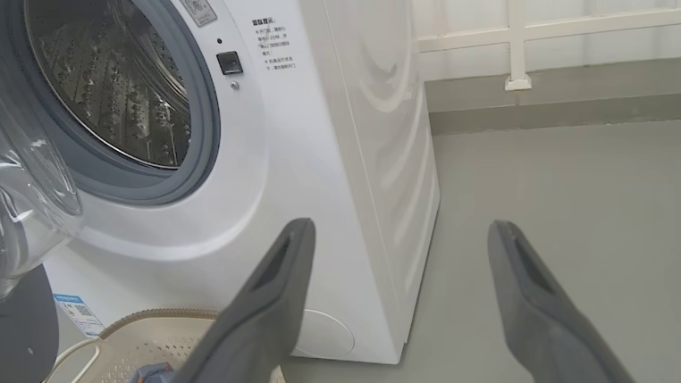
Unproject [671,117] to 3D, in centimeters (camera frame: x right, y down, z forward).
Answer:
(74.4, -16.5, 91.0)

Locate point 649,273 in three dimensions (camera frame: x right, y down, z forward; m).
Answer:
(0.446, 0.121, 0.605)

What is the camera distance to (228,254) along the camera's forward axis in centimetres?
56.0

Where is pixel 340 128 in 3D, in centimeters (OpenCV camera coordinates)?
(-0.1, -6.0, 41.6)

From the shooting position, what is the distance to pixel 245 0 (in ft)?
1.179

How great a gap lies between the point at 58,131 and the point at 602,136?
3.260 feet

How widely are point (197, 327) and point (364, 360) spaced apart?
0.750ft

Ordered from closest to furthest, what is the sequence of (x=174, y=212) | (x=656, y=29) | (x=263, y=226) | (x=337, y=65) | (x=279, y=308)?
1. (x=279, y=308)
2. (x=337, y=65)
3. (x=263, y=226)
4. (x=174, y=212)
5. (x=656, y=29)

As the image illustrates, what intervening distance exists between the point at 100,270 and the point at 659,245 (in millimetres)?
829

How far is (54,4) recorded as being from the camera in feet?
1.882

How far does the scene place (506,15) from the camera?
1.043m

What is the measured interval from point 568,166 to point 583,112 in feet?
0.676

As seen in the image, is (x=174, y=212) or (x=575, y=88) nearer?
(x=174, y=212)

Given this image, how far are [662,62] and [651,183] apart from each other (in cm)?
47.6

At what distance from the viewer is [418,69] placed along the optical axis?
711mm

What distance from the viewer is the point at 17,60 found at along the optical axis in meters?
0.557

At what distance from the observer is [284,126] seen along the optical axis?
1.375 ft

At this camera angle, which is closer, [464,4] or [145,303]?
[145,303]

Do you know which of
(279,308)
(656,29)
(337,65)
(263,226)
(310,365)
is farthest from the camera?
(656,29)

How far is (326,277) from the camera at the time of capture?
528 mm

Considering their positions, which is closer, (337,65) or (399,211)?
(337,65)

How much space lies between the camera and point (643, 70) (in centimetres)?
100.5

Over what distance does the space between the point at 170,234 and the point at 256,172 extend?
18.8 centimetres
